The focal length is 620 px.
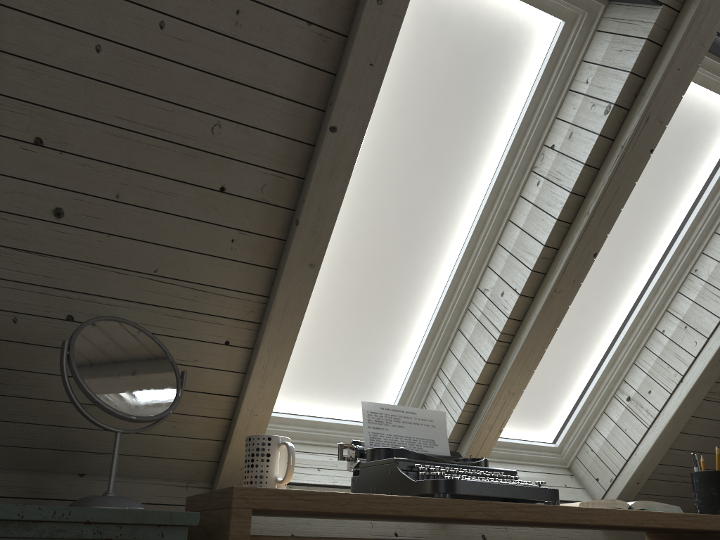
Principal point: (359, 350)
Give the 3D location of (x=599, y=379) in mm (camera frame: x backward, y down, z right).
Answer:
(-1921, 90, 744)

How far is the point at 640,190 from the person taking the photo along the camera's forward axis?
1.67 metres

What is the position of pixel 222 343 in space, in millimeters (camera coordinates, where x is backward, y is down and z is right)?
(-1260, -14, -280)

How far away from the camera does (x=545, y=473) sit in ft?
6.51

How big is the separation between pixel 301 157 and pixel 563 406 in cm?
131

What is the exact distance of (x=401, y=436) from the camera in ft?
4.80

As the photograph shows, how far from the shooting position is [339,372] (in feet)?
5.57

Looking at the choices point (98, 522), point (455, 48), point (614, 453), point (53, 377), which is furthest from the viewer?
point (614, 453)

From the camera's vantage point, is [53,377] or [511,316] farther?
[511,316]

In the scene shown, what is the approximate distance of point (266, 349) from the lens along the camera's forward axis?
4.10 feet

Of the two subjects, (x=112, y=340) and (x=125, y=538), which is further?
(x=112, y=340)

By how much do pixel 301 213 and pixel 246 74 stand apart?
24 centimetres

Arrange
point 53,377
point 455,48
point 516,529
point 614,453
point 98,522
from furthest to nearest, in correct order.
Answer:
point 614,453 > point 516,529 > point 455,48 > point 53,377 > point 98,522

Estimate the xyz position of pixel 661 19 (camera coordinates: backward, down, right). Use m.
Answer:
(-1.16, -0.62, 0.57)

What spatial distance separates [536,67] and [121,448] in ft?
4.11

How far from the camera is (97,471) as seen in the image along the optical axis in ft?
4.39

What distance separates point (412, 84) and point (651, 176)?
738 mm

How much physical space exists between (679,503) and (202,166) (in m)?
1.85

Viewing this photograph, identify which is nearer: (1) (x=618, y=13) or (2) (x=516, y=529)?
(1) (x=618, y=13)

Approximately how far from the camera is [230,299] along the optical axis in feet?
3.99

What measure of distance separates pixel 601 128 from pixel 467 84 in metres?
0.32

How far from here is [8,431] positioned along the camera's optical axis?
4.03 feet

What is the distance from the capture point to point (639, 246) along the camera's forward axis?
177 centimetres
